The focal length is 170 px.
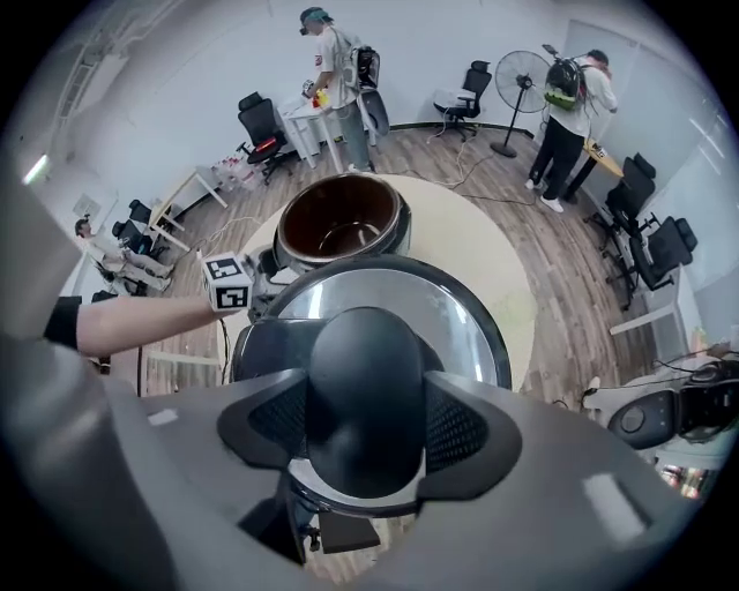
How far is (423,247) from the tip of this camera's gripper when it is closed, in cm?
45.9

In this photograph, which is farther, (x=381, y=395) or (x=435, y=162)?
(x=435, y=162)

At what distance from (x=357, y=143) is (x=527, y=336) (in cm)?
207.0

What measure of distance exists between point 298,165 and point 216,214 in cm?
159.6

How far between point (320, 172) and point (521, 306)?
2.519 m

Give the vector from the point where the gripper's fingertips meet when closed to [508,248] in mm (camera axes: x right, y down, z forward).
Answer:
(444, -180, 341)

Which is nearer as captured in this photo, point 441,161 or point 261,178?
point 441,161

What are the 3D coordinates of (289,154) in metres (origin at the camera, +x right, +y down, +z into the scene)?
(-1.308, -2.260, 2.322)

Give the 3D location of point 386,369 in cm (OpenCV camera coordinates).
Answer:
(0.8, 3.4, 6.8)

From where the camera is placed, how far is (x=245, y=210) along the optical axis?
79.84 inches

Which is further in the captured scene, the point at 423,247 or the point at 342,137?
the point at 342,137

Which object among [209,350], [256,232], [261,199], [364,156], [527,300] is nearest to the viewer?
[527,300]

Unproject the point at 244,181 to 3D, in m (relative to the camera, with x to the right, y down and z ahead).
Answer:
(-1.881, -1.644, 2.069)

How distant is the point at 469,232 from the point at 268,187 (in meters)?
2.756

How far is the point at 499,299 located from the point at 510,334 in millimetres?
95

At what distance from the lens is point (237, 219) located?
198.6 cm

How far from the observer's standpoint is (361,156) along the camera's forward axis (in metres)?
1.639

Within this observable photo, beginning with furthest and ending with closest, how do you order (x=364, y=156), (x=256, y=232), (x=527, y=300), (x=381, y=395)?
(x=364, y=156), (x=256, y=232), (x=527, y=300), (x=381, y=395)

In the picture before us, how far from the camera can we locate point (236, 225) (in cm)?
193.8

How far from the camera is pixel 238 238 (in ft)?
5.959

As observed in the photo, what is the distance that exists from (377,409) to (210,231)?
3257 millimetres

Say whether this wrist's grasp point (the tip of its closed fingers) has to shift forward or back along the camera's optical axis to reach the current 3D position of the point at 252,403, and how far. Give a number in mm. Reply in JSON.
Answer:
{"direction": "back", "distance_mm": 50}

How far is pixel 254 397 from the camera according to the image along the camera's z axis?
5.7 cm

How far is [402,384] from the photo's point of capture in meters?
0.067

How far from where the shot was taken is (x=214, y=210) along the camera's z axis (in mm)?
2299

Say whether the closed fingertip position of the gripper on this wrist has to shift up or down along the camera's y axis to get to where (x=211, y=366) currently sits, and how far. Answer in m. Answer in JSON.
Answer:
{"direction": "down", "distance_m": 0.689}

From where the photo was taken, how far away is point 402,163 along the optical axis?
1818 mm
